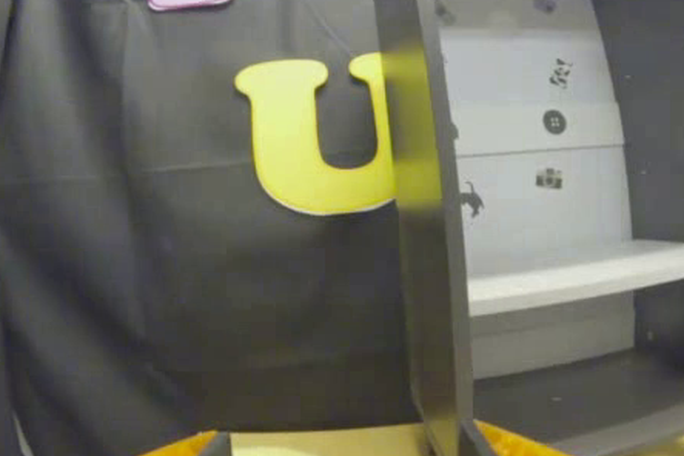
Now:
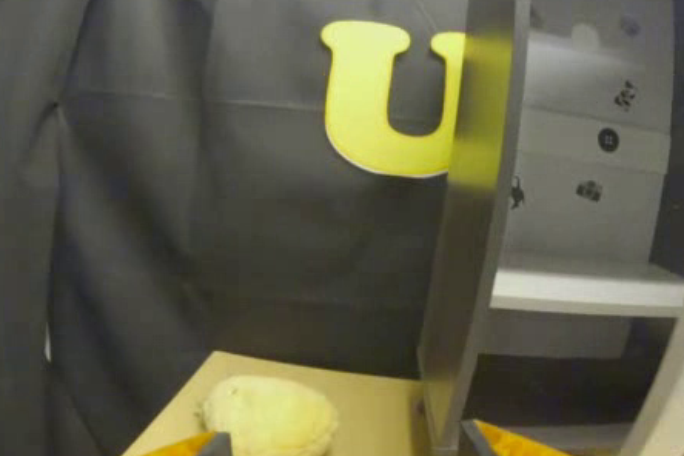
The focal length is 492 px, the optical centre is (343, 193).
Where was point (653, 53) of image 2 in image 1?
[576, 25]
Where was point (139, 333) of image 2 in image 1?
[118, 429]
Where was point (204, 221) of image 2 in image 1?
[153, 297]
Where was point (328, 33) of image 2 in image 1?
[242, 79]
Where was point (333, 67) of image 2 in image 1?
[254, 113]
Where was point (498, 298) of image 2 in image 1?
[477, 303]
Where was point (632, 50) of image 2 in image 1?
[553, 26]
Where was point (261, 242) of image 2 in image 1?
[217, 309]
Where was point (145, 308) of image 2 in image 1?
[116, 400]
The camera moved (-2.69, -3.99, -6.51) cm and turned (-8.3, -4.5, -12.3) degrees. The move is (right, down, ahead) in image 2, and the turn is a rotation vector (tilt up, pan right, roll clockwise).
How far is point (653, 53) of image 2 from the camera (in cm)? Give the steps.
Match in image 1: (576, 25)
Lens distortion: too large to triangulate
Depth ≈ 72.4 cm
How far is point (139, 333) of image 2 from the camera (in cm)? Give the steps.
Match in image 1: (118, 429)
Lens distortion: too large to triangulate
Depth ≈ 90.6 cm
